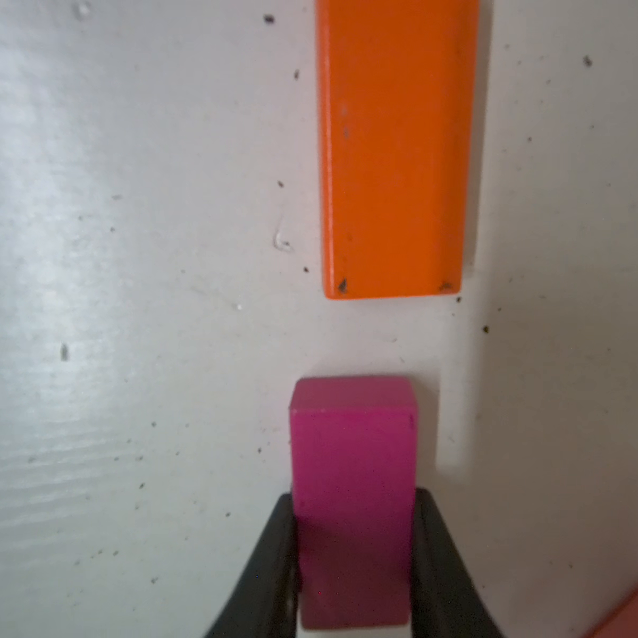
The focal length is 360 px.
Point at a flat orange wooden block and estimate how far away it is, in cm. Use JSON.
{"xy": [397, 149], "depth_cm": 7.0}
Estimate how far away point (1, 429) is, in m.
0.082
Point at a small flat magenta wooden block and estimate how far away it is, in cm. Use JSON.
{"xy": [353, 436], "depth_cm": 8.0}
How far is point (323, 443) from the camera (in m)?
0.080
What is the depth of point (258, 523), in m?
0.102
